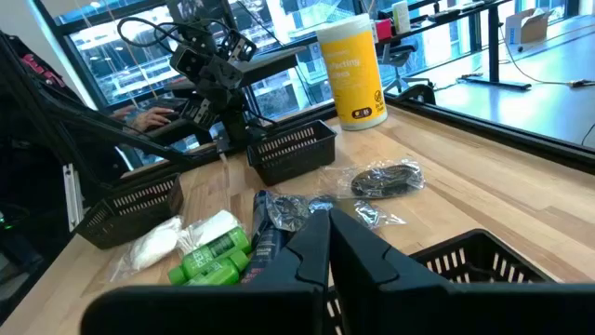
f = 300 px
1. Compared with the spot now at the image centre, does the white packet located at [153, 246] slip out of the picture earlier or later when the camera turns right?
Earlier.
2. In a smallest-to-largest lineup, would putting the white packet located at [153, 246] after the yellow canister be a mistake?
Yes.
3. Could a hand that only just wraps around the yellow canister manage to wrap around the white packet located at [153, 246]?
Yes.
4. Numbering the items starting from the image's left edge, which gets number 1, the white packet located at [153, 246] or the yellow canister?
The white packet.
